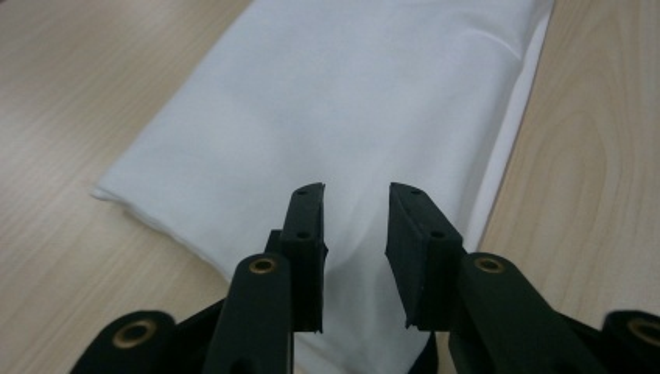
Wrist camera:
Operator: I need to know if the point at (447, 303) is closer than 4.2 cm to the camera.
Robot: nope
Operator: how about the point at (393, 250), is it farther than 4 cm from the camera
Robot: yep
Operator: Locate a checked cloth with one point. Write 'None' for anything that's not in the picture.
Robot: None
